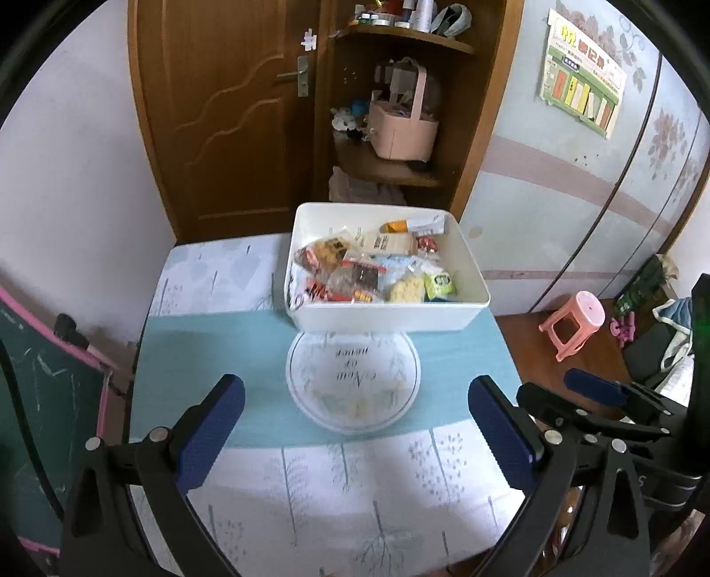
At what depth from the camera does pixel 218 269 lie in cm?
48.7

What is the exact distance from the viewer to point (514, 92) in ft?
1.39

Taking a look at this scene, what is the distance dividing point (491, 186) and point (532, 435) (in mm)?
777

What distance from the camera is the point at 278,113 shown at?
36.87 inches

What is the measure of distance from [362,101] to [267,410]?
1.12 metres

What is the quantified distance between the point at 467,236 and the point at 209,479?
90.2cm

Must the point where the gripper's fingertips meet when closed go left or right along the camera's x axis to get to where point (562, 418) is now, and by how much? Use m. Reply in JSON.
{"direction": "right", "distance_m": 0.109}

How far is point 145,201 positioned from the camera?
3.178 feet

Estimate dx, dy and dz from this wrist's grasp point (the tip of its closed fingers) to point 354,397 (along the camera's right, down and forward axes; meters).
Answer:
(0.002, 0.100, 0.236)

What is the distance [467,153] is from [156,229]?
1405mm

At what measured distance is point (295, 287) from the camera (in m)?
0.38

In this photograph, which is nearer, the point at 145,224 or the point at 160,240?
the point at 145,224

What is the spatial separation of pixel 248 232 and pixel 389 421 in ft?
4.49

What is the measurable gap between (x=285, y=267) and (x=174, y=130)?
1059mm

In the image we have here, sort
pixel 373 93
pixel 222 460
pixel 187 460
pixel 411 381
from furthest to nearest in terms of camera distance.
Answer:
pixel 373 93
pixel 411 381
pixel 222 460
pixel 187 460

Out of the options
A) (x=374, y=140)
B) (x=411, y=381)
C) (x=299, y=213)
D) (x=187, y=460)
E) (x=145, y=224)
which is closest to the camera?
(x=187, y=460)

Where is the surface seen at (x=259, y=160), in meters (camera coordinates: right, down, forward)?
(-0.438, -0.659, 1.107)

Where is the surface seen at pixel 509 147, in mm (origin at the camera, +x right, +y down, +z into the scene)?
(413, -408, 552)

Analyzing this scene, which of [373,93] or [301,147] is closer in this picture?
[373,93]

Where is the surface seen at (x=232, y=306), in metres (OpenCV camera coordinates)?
(-0.208, 0.009, 0.441)

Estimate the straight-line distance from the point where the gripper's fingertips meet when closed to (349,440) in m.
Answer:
0.25

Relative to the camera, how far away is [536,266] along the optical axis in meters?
0.99

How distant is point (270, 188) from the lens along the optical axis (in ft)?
4.07

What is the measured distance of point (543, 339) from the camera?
4.068 ft

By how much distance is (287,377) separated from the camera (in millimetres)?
375

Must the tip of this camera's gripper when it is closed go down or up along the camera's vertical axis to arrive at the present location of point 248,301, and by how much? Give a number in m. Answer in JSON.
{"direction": "up", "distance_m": 0.035}

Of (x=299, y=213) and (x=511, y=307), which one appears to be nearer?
(x=299, y=213)
